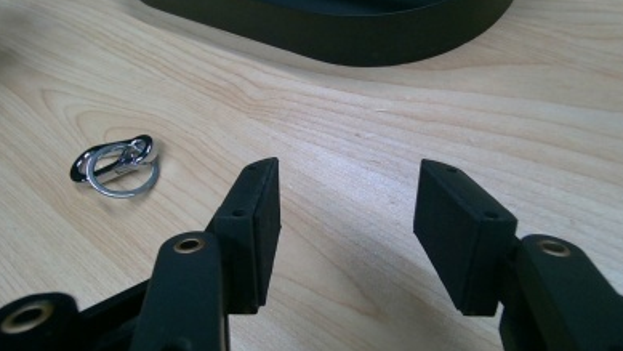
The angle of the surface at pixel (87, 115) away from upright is 90 deg.
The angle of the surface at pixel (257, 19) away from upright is 4 deg.
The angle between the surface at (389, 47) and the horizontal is 89 deg.
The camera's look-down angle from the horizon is 57 deg.
